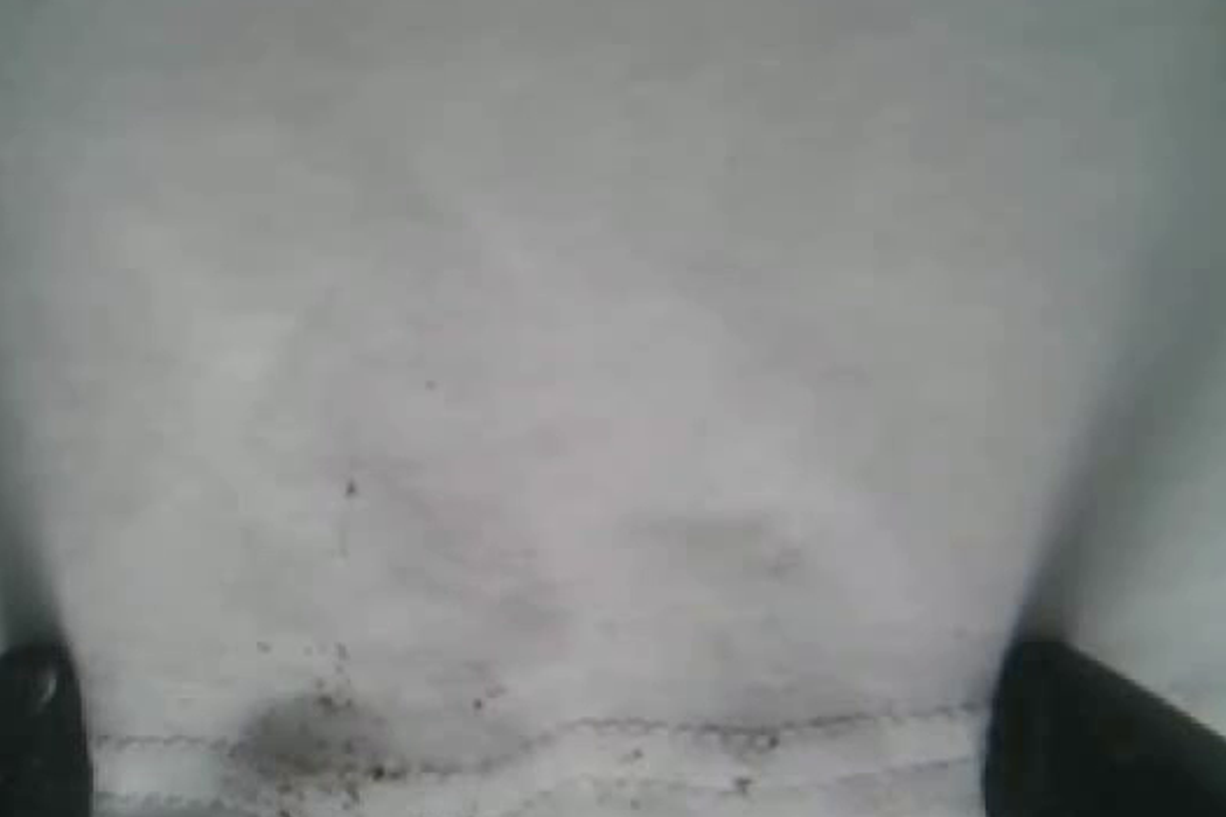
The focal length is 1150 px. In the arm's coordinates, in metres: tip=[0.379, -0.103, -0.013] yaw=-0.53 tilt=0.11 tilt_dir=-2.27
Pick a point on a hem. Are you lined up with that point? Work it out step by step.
Hem: at (538, 743)
Going straight down, the gripper lands at: (548, 732)
Offset right in the image ~ -0.001 m
Offset up in the image ~ -0.002 m
Image right, in the arm's axes = (cos(yaw), sin(yaw)) = (cos(-0.53), sin(-0.53)) = (0.863, -0.506)
Image up, in the arm's axes = (-sin(yaw), cos(yaw)) = (0.506, 0.863)
Move = offset right * image right + offset up * image up = -0.001 * (0.863, -0.506) + (-0.002) * (0.506, 0.863) = (-0.002, -0.001) m
Goal = tip + move = (0.379, -0.103) + (-0.002, -0.001) = (0.377, -0.104) m
Distance to move = sqrt((-0.002)**2 + (-0.001)**2) = 0.002 m
Lined up (within 0.02 m)? 0.002 < 0.02, so yes
